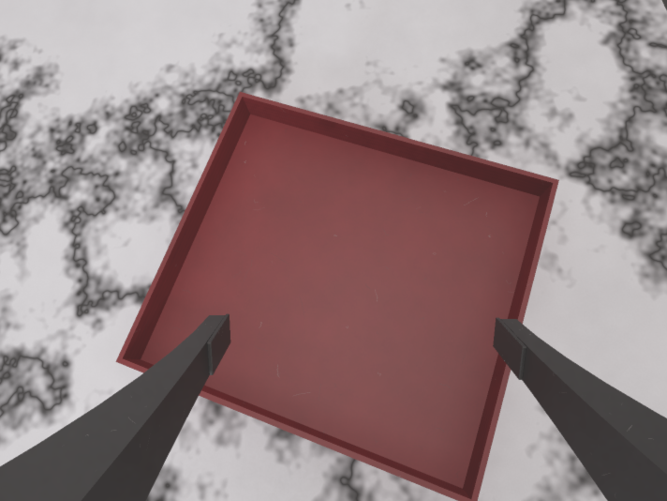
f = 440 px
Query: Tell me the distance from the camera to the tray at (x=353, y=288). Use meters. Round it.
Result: 0.25 meters
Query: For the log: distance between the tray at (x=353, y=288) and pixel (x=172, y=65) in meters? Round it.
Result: 0.20 meters
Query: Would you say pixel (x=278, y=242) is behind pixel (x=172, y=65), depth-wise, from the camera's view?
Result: No
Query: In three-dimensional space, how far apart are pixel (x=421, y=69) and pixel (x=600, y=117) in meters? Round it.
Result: 0.11 meters
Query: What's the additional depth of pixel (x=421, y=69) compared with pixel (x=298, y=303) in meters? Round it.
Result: 0.04 meters
